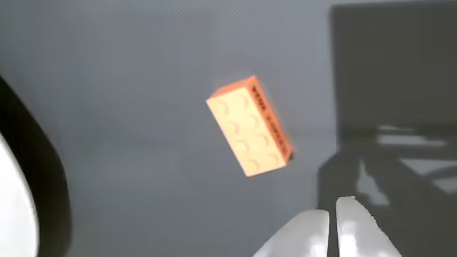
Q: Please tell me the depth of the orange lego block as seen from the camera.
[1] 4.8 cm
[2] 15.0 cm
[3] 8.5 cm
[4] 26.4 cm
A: 2
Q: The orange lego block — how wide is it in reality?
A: 2.1 cm
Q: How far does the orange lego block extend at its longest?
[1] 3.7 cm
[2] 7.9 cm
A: 1
